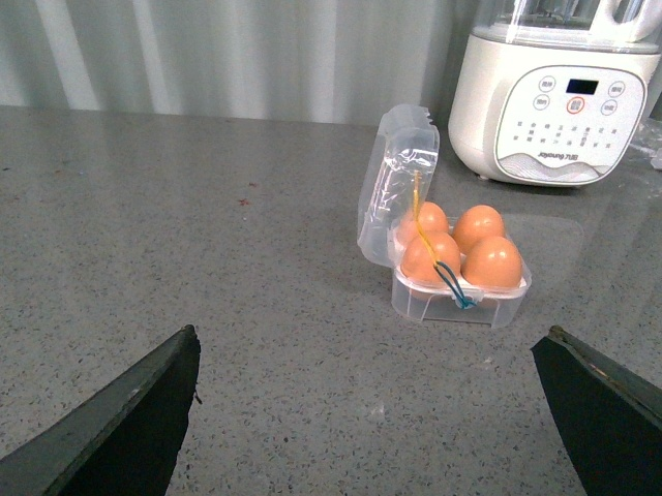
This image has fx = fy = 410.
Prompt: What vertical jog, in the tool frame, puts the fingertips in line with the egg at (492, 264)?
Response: down: 80 millimetres

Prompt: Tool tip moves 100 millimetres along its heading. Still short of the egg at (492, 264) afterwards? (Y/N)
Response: Y

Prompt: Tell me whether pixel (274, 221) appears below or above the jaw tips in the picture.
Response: above

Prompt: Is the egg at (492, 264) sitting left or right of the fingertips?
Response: right

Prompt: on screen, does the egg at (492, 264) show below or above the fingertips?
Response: above

